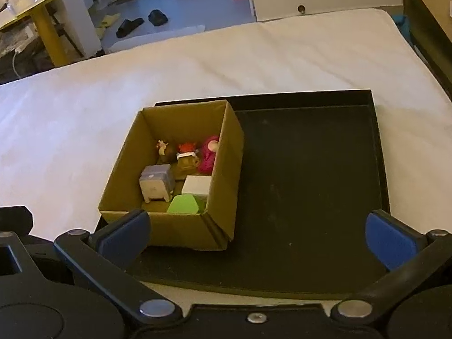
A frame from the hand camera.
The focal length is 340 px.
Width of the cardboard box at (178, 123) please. approximately 18 centimeters
